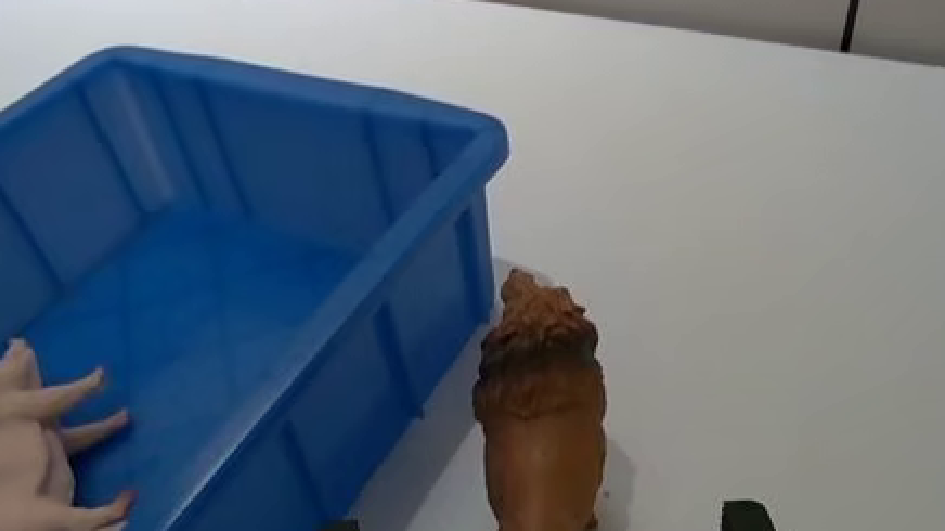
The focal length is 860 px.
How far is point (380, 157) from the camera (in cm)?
29.6
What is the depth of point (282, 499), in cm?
22.0
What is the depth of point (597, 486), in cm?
21.8
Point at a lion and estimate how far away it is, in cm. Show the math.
Location: (542, 391)
Endpoints: (488, 491), (597, 491)
Span in pixels = 597 - 488 = 109 px
Actual span: about 2.7 cm
Distance = focal length * actual span / span in pixels = 860 * 2.7 / 109 = 21.3 cm
